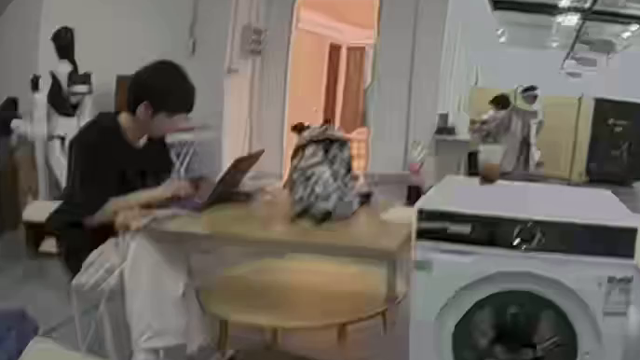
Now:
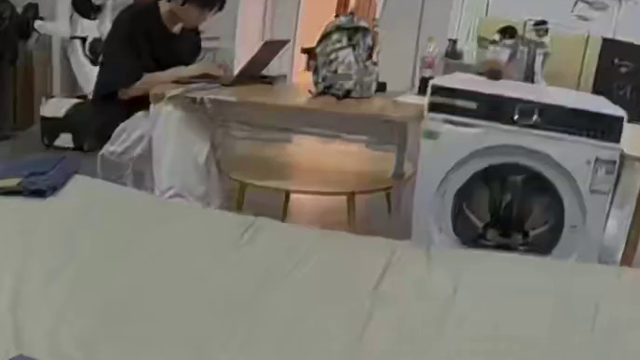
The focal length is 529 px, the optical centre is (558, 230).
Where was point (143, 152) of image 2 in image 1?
[116, 286]
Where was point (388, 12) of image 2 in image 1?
[377, 85]
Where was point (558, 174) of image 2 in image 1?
[567, 299]
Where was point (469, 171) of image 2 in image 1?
[467, 301]
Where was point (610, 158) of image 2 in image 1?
[625, 276]
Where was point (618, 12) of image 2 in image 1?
[607, 66]
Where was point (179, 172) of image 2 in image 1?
[155, 307]
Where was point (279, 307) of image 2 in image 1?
out of view
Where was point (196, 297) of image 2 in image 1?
out of view
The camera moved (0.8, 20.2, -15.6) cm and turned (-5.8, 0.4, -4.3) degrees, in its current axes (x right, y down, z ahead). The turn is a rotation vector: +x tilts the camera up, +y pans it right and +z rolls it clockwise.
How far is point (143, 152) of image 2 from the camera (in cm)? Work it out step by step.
Same point in image 1: (116, 286)
Lens distortion: too large to triangulate
Depth ≈ 147.7 cm
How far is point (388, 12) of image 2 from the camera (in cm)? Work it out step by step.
Same point in image 1: (377, 85)
Lens distortion: too large to triangulate
Depth ≈ 581.8 cm
